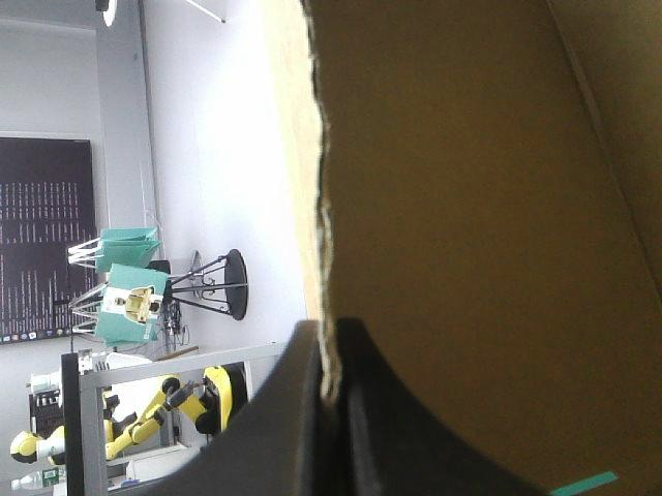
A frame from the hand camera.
depth excess of the spot at pixel (104,199) over the spot at pixel (228,282) = 141 centimetres
